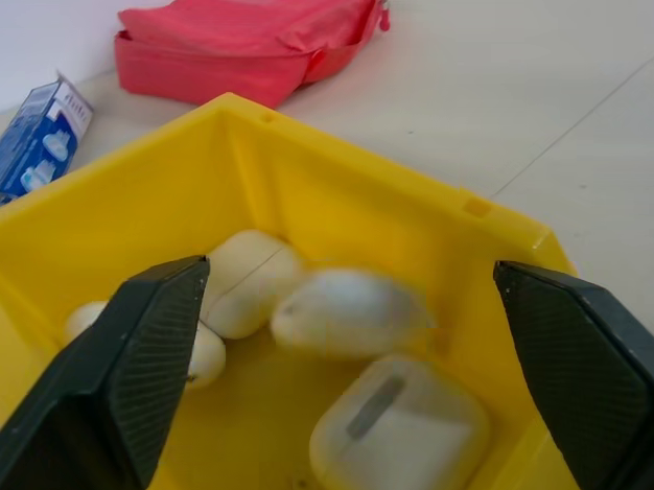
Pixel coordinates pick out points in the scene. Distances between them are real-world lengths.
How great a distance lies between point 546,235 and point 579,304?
4.4 centimetres

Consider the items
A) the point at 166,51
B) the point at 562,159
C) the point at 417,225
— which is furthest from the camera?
the point at 166,51

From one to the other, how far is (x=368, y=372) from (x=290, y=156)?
0.291 feet

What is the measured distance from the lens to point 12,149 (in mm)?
318

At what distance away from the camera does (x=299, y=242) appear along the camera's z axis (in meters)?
0.204

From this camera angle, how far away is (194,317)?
0.295 ft

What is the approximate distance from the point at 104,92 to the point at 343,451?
47.3 centimetres

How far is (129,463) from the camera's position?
0.060 m

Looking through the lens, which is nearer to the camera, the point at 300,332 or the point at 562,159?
the point at 300,332

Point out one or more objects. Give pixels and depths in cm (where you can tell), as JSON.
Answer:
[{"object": "bin", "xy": [306, 193]}, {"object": "cases", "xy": [399, 438], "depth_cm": 12.6}]

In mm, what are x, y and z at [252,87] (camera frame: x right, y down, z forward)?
(-64, -134, 350)

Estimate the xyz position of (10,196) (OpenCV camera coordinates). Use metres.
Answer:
(-0.225, -0.034, 0.290)

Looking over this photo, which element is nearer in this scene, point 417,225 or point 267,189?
point 417,225

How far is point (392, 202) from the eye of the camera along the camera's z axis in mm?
137

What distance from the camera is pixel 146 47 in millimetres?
396

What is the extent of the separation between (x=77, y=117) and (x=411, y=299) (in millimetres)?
380

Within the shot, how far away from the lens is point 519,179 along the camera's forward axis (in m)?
0.258

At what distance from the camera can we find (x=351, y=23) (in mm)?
404
